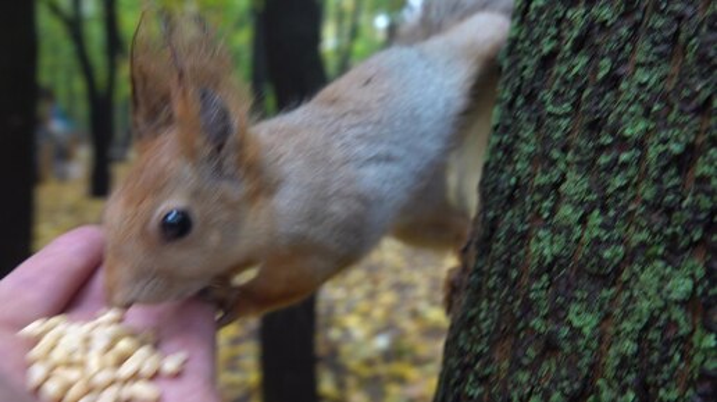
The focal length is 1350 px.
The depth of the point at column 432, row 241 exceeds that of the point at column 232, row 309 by 8.8 cm.
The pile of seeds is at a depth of 44.9 cm.
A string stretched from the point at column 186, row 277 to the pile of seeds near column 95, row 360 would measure 4.3 cm.
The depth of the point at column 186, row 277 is 46.7 cm.
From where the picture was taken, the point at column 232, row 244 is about 47.9 cm away.
